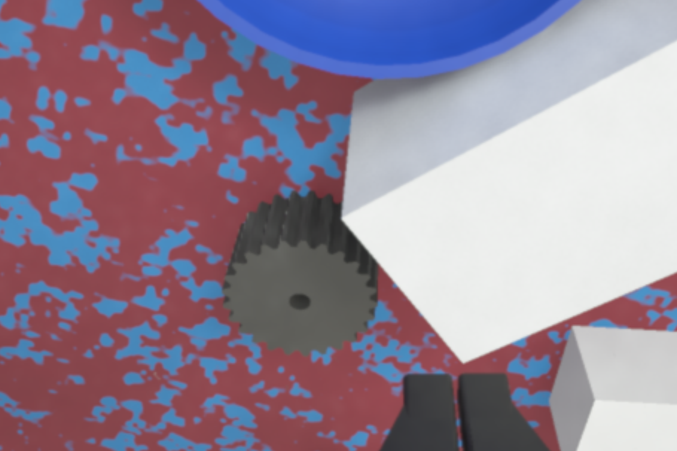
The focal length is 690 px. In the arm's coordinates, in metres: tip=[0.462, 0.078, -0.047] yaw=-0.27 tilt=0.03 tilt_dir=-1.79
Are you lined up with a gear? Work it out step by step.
Gear: at (295, 264)
Going straight down, the gripper lands at: (445, 301)
Offset right in the image ~ -0.037 m
Offset up in the image ~ -0.016 m (as if seen from straight overhead; perspective puts the point's pixel above the landing spot)
Image right, in the arm's axes = (cos(yaw), sin(yaw)) = (cos(-0.27), sin(-0.27)) = (0.964, -0.267)
Image up, in the arm's axes = (-sin(yaw), cos(yaw)) = (0.267, 0.964)
Move = offset right * image right + offset up * image up = -0.037 * (0.964, -0.267) + (-0.016) * (0.267, 0.964) = (-0.040, -0.006) m
Target = tip + move = (0.462, 0.078) + (-0.040, -0.006) = (0.422, 0.072) m
Length of the move = sqrt((-0.040)**2 + (-0.006)**2) = 0.040 m
Lined up (within 0.02 m)? 0.040 >= 0.02, so no
